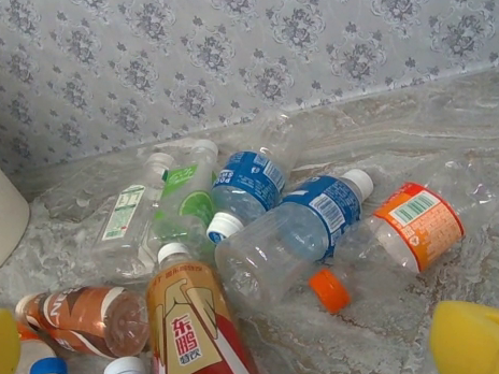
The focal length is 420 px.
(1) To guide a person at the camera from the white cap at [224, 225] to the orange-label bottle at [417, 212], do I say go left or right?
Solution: right
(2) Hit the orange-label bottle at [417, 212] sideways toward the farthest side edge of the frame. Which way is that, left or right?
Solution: left
